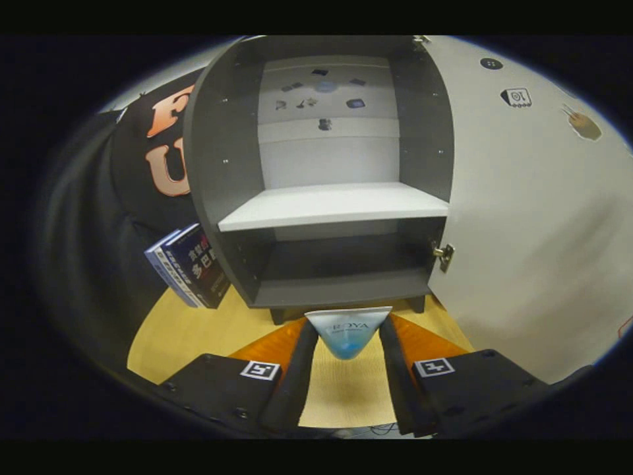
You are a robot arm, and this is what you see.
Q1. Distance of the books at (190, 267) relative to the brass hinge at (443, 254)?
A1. 55.4 cm

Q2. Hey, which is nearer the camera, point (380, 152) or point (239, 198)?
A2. point (239, 198)

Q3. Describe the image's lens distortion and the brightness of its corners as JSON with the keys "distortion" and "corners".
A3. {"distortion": "strong fisheye curvature", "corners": "dark"}

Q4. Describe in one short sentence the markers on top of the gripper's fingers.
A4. Each one is a small square marker with a black and white pattern.

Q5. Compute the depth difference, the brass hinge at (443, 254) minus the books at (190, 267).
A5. -13.6 cm

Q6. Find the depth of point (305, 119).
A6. 48.6 cm

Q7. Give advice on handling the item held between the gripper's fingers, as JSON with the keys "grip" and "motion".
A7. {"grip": "hold it gently but firmly so it is neither crushed nor dropped", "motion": "move it slowly and keep it clear of the cabinet's edges"}

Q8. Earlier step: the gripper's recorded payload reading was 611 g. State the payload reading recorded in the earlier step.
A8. 611 g

